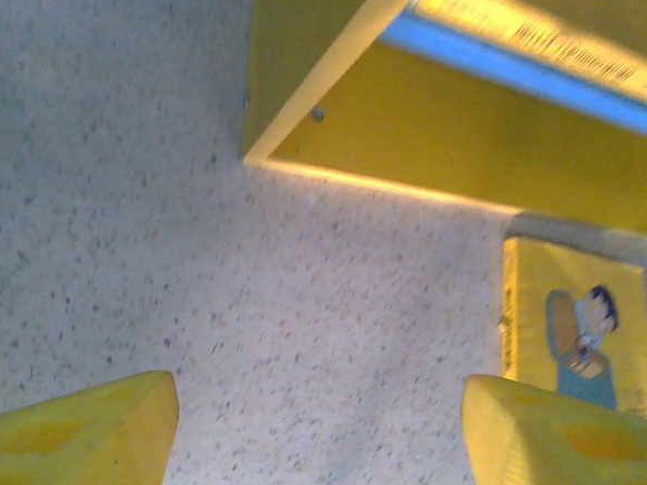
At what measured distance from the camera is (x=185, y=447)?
21.4 centimetres

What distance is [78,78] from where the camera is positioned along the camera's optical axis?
22.1cm

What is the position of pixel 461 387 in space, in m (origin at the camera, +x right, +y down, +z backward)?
(0.094, 0.099, -0.294)

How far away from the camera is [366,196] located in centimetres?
28.7

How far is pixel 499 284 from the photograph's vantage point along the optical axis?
325 millimetres

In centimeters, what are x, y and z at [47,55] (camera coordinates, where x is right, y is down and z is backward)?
(-14.3, -9.7, -21.6)

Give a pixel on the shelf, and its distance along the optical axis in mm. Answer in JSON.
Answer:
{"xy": [423, 130], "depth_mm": 302}

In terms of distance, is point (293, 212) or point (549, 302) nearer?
point (293, 212)

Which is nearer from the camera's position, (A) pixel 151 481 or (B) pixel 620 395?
(A) pixel 151 481

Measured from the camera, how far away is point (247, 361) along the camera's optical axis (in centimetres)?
23.5

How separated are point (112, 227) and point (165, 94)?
82mm

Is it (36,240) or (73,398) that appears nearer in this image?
(73,398)

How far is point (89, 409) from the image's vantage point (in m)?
0.07

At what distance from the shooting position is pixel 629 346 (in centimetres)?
35.0

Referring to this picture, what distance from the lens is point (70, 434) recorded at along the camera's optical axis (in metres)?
0.07

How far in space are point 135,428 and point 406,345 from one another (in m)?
0.23

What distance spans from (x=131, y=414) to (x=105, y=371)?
0.15 meters

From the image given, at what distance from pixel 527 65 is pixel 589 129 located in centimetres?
28.8
